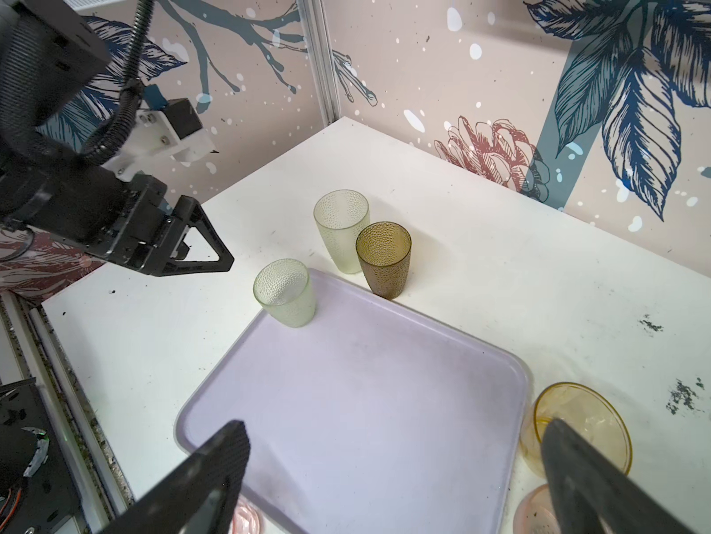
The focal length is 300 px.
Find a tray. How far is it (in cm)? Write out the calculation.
Location: (377, 403)
Edge pixels: (218, 363), (506, 490)
Size in the image = sqrt((506 - 218)^2 + (490 - 363)^2) = 315 px
Physical size: about 38.7 cm
Distance = focal length * physical size / size in the image = 300 * 38.7 / 315 = 36.9 cm
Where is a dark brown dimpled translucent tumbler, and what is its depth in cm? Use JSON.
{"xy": [383, 243], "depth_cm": 45.8}
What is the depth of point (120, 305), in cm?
48.4
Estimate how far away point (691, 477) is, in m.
0.323
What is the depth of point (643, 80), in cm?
41.0
